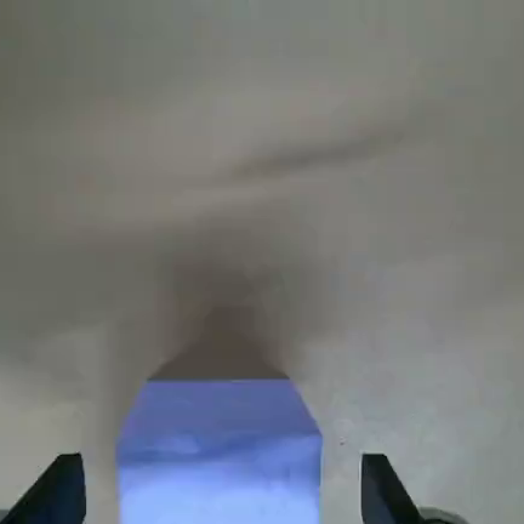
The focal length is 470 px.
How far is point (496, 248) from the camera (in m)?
0.195
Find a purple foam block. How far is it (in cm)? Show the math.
Location: (220, 455)
Endpoints: (119, 482), (319, 480)
Size in the image = √((319 - 119)² + (482 - 480)²) = 200 px
True size ≈ 5.6 cm
Depth = focal length · true size / size in the image = 470 · 5.6 / 200 = 13.2 cm
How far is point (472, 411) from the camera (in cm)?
20.1
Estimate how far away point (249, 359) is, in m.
0.191
